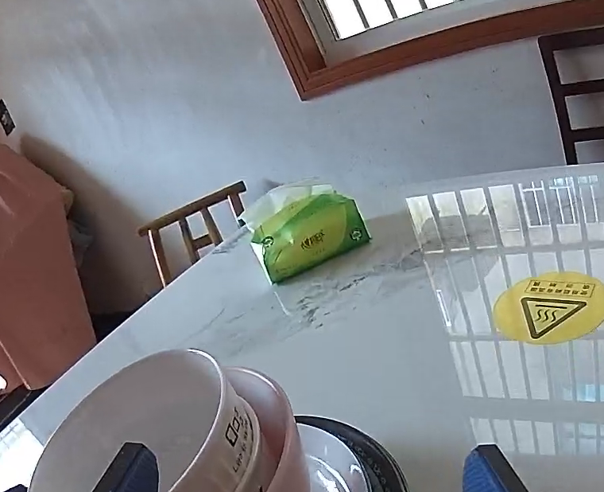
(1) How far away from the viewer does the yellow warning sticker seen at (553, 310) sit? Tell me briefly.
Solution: Estimated at 33.6 cm.
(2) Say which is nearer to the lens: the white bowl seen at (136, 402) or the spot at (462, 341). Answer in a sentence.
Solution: The white bowl seen at (136, 402) is closer to the camera.
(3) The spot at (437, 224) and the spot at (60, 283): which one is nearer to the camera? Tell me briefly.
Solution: the spot at (437, 224)
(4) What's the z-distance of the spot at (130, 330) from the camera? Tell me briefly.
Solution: Around 67.4 cm.
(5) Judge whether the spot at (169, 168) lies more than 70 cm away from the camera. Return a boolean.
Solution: true
